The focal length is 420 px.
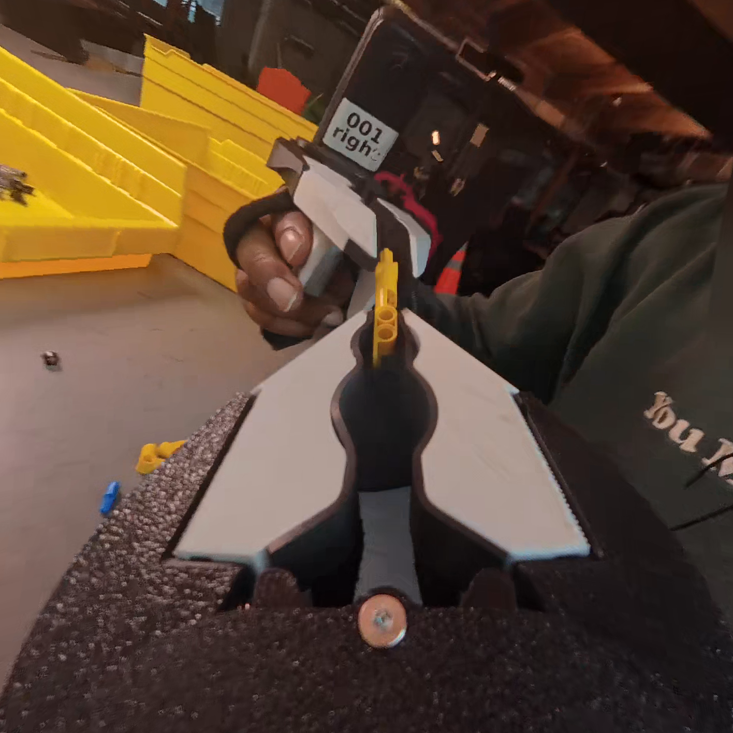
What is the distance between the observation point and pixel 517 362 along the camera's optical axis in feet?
1.307

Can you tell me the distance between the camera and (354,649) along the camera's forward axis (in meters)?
0.051

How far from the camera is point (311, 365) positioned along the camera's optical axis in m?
0.106

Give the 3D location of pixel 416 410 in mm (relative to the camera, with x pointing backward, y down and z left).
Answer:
(-370, 38, -46)

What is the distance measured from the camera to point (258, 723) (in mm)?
46

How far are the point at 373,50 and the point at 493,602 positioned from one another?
26.3 centimetres

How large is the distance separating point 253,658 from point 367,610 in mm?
14

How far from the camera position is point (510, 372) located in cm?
40.9

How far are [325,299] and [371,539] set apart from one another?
0.490ft

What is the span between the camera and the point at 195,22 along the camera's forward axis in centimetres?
401.8

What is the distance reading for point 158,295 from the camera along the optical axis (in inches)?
15.02

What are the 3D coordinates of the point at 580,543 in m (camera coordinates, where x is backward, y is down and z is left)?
(-0.064, 0.028, -0.034)

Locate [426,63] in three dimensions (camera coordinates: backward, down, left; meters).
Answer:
(-0.228, -0.170, -0.035)

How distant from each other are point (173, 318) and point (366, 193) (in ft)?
0.704

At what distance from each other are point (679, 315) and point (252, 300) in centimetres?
25.3

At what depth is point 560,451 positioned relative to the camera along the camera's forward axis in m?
0.080

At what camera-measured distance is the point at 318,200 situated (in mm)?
168

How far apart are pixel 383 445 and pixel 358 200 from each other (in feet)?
0.622
